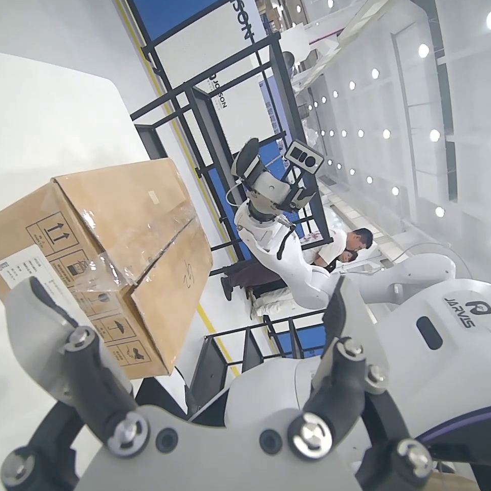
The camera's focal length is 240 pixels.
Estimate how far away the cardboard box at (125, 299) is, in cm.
24.6
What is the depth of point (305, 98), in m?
5.315
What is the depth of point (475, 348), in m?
0.314
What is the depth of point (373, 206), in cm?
528.9
